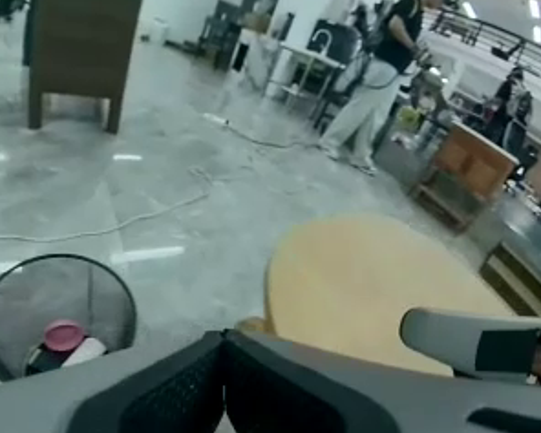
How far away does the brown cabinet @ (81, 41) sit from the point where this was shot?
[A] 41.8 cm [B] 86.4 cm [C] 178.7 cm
B
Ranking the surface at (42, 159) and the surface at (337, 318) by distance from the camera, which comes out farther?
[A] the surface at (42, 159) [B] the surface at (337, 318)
A
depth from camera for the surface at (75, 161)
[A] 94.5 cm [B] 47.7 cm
A
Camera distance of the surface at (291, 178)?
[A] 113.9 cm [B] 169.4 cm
B
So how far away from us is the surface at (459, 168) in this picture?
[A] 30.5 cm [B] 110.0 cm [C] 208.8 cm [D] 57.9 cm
C
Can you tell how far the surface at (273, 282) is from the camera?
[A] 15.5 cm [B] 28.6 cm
B
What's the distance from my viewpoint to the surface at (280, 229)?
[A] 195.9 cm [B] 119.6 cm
B
